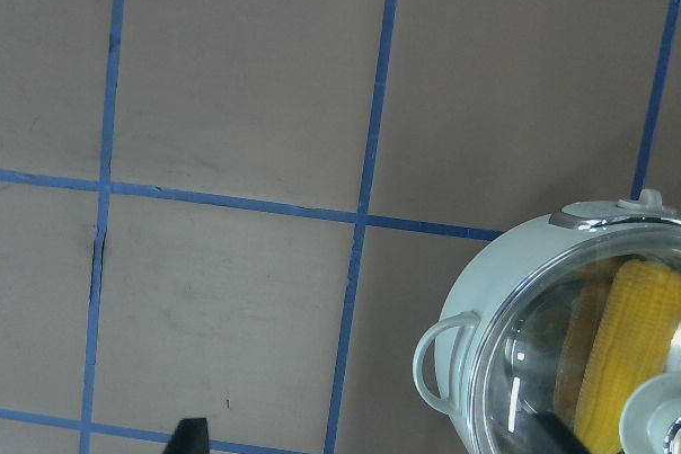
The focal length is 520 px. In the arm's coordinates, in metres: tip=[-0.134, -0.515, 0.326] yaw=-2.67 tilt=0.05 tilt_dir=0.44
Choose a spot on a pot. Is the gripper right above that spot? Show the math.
Pot: pixel (562, 317)
Going straight down, the gripper lands at: (353, 265)
Error right in the picture ≈ 0.177 m
Error up in the picture ≈ -0.040 m
Picture right, in the arm's axes = (cos(yaw), sin(yaw)) = (cos(-2.67), sin(-2.67)) = (-0.891, -0.454)
Picture up, in the arm's axes = (-sin(yaw), cos(yaw)) = (0.454, -0.891)
Move = error right × picture right + error up × picture up = 0.177 × (-0.891, -0.454) + (-0.040) × (0.454, -0.891) = (-0.176, -0.045) m
Target = tip + move = (-0.134, -0.515) + (-0.176, -0.045) = (-0.310, -0.560) m
Length of the move = √((-0.176)² + (-0.045)²) = 0.182 m
Lined up (within 0.02 m)? 0.182 ≥ 0.02, so no
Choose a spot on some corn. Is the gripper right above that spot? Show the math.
Corn: pixel (642, 312)
Going straight down, the gripper lands at: (353, 265)
Error right in the picture ≈ 0.213 m
Error up in the picture ≈ -0.022 m
Picture right, in the arm's axes = (cos(yaw), sin(yaw)) = (cos(-2.67), sin(-2.67)) = (-0.891, -0.454)
Picture up, in the arm's axes = (-sin(yaw), cos(yaw)) = (0.454, -0.891)
Move = error right × picture right + error up × picture up = 0.213 × (-0.891, -0.454) + (-0.022) × (0.454, -0.891) = (-0.200, -0.077) m
Target = tip + move = (-0.134, -0.515) + (-0.200, -0.077) = (-0.334, -0.592) m
Length of the move = √((-0.200)² + (-0.077)²) = 0.214 m
Lined up (within 0.02 m)? 0.214 ≥ 0.02, so no
